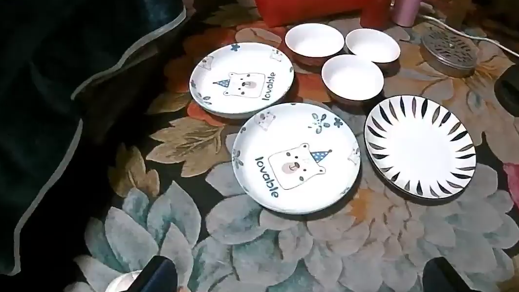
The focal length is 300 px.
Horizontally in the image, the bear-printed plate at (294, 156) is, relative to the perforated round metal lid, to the left.
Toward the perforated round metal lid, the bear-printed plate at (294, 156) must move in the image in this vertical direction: up.
